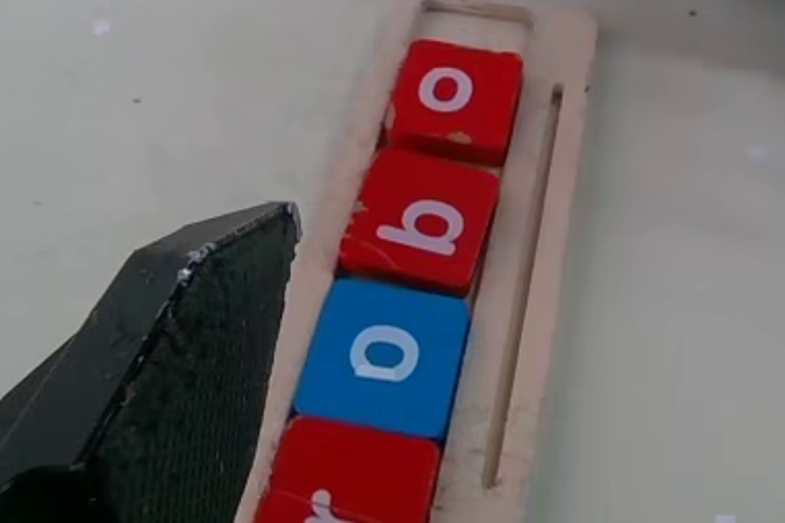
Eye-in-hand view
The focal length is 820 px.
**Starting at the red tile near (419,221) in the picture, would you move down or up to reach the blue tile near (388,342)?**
down

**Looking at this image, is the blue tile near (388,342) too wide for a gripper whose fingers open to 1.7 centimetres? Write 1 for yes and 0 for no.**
1

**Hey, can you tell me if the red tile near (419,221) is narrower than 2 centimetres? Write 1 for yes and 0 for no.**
0

